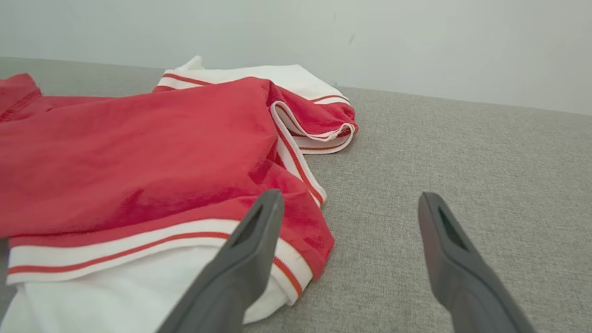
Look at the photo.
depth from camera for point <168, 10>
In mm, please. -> 695mm
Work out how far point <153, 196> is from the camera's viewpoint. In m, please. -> 0.187m
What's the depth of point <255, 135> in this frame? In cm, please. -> 22.6cm
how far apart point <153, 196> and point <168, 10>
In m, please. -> 0.623m
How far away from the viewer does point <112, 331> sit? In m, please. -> 0.156m
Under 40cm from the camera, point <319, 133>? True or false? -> True
